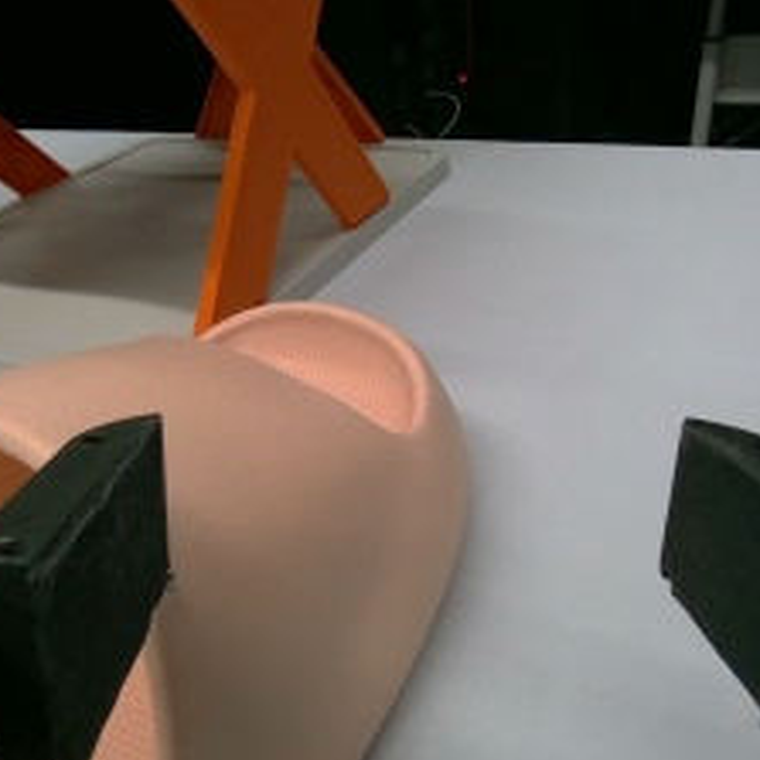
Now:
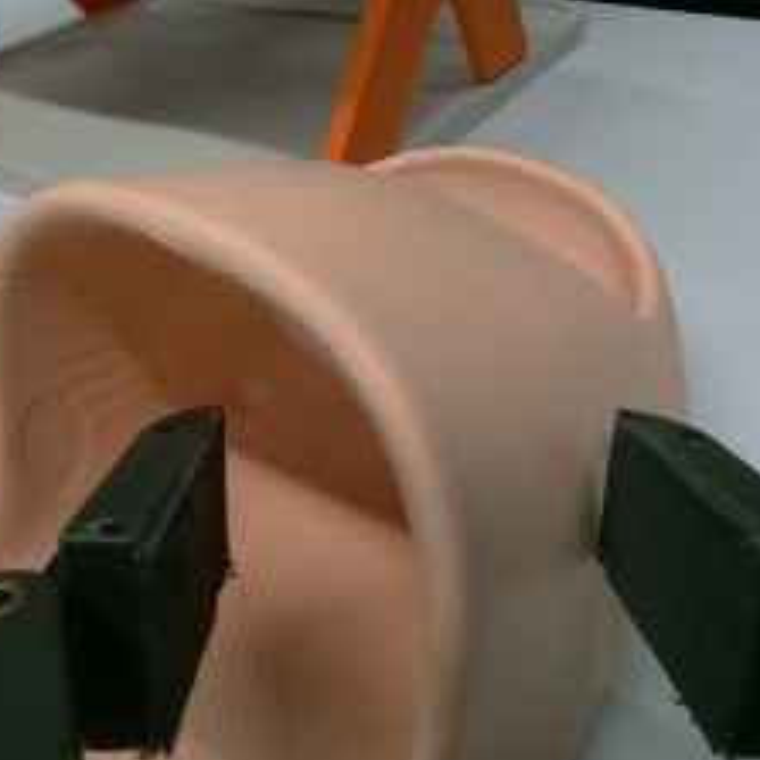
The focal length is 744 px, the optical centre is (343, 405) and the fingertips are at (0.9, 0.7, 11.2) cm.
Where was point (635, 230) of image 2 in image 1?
[419, 358]
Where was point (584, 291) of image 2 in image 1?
[344, 421]
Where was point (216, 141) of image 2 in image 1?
[119, 302]
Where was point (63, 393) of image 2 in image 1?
out of view
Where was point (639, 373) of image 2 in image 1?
[392, 477]
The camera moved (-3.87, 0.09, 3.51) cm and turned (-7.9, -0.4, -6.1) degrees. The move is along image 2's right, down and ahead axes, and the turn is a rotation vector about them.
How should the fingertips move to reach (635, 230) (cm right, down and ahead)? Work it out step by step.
Same point in image 1: (419, 358)
Lens distortion: small
Without the rotation = (419, 358) rotated by (7.9, 0.4, 6.1) degrees = (436, 262)
Disparity in x = 436 - 635 = -199 px
Pixels from centre = 436 - 343 = 93 px
Depth = (focal length · move right - pixels from centre · move ahead) / disparity = (744 · (-3.87) - 93 · 3.51) / (-199) = (-2879.28 - 326.43) / (-199) = -3205.71 / (-199) = 16.1 cm
Right of the camera = (x - centre x) · depth / focal length = (635 - 343) · 16.1 / 744 = 6.3 cm
Down from the camera = (y - centre y) · depth / focal length = (230 - 405) · 16.1 / 744 = -3.8 cm
Offset = (right, down, depth) - fingertips = (6.3, -3.8, 16.1) - (0.9, 0.7, 11.2) = (5.4, -4.5, 4.9) cm
Between the fingers? no
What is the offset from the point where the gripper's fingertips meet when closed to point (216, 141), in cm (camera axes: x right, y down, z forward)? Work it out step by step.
Same point in image 1: (119, 302)
Lens distortion: small
Without the rotation = (119, 302) rotated by (7.9, 0.4, 6.1) degrees = (136, 171)
Disparity in x = 136 - 216 = -80 px
Pixels from centre = 136 - 343 = -207 px
Depth = (focal length · move right - pixels from centre · move ahead) / disparity = (744 · (-3.87) - (-207) · 3.51) / (-80) = (-2879.28 - (-726.57)) / (-80) = -2152.71 / (-80) = 26.9 cm
Right of the camera = (x - centre x) · depth / focal length = (216 - 343) · 26.9 / 744 = -4.6 cm
Down from the camera = (y - centre y) · depth / focal length = (141 - 405) · 26.9 / 744 = -9.5 cm
Offset = (right, down, depth) - fingertips = (-4.6, -9.5, 26.9) - (0.9, 0.7, 11.2) = (-5.5, -10.2, 15.7) cm
Between the fingers? no
